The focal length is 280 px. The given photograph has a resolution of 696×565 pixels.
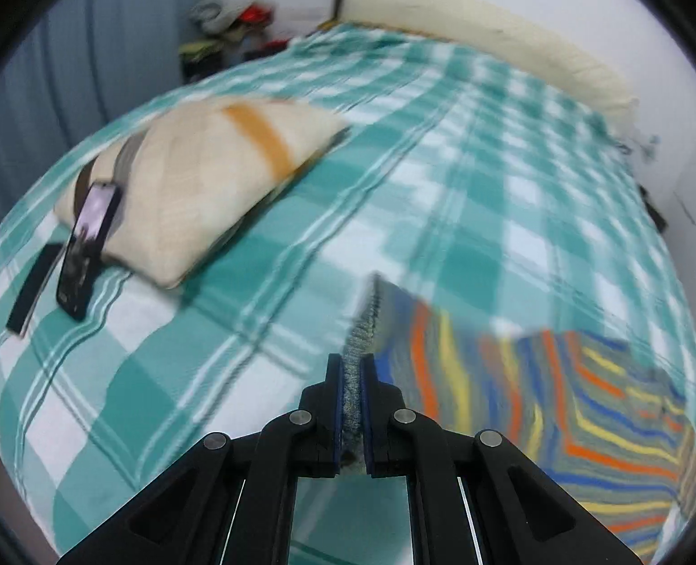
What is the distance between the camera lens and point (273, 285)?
23.0 centimetres

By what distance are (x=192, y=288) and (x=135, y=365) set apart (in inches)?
3.49

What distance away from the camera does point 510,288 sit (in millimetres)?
266

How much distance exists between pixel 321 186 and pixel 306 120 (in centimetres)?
11.9

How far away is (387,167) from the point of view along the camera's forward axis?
0.37 meters

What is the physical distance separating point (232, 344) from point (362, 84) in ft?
2.77

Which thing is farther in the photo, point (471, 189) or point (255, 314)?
point (471, 189)

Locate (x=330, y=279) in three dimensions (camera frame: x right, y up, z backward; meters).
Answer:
(-0.015, 0.003, -0.241)

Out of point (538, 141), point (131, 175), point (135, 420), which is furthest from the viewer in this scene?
point (538, 141)

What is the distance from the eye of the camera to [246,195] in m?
0.25

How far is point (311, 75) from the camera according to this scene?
2.533 feet

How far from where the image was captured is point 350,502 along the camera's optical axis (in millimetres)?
144

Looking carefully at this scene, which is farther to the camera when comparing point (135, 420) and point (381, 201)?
point (381, 201)

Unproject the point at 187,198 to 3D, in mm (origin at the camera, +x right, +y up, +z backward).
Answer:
(-146, 78, -217)

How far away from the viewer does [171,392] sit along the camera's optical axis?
17.0 centimetres

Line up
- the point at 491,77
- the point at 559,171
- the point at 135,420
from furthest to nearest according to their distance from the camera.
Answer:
the point at 491,77 → the point at 559,171 → the point at 135,420

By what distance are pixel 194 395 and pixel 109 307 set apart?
15.4cm

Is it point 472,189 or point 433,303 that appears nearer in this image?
point 433,303

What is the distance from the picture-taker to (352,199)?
309 mm

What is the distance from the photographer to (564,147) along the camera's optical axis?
0.70 meters

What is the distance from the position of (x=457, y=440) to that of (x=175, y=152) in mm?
347

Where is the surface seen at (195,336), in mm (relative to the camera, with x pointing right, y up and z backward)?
(-126, -44, -203)

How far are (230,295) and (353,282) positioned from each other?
0.11 meters
